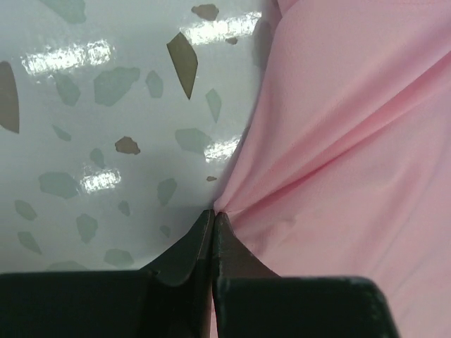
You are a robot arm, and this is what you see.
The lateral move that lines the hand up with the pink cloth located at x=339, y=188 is 0.071 m to the right.
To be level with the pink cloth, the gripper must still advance 0.016 m.
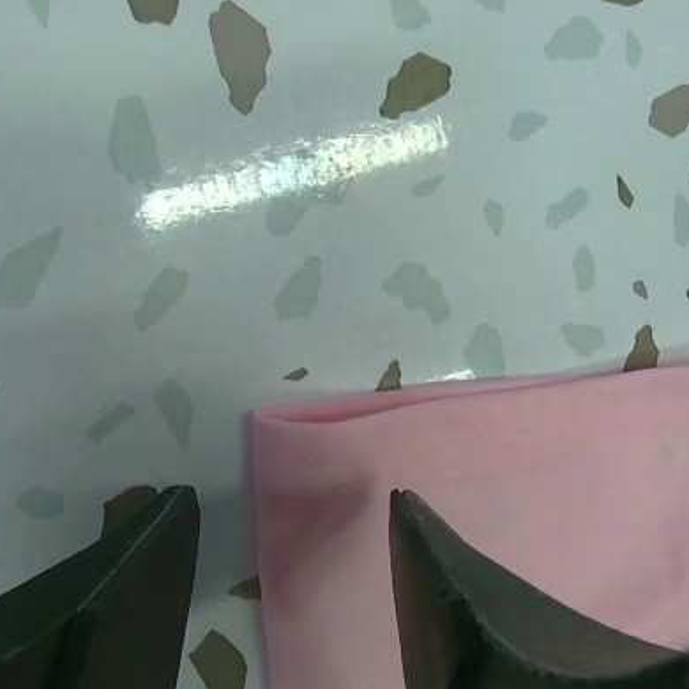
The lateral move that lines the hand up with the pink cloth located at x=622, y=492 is 0.093 m to the right.
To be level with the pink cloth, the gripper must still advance 0.028 m.
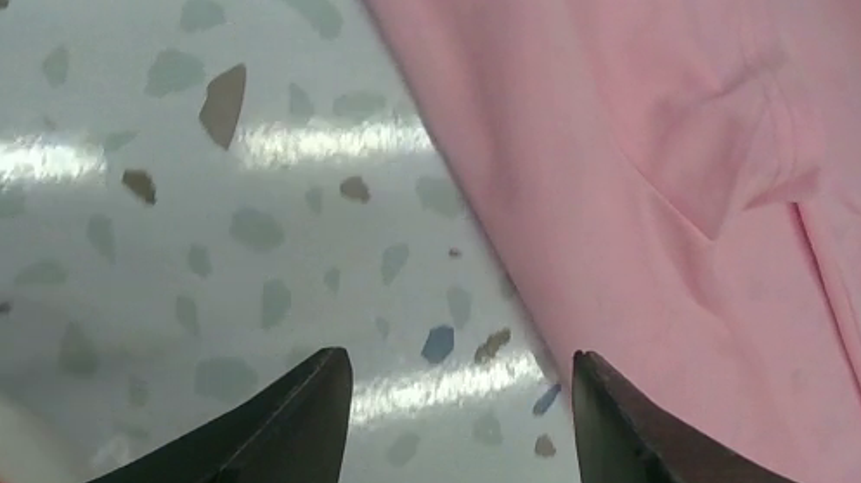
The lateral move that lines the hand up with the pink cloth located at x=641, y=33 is 0.069 m to the right.
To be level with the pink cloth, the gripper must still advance 0.170 m.
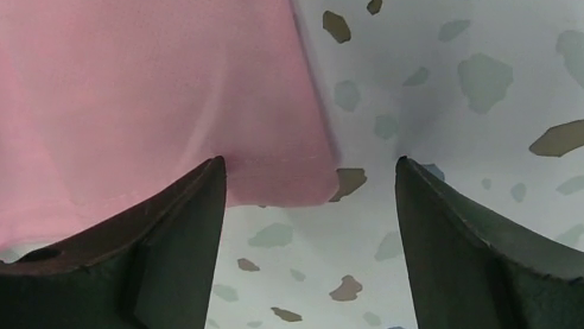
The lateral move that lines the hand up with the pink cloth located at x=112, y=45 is 0.058 m to the left.
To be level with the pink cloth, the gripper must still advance 0.022 m.
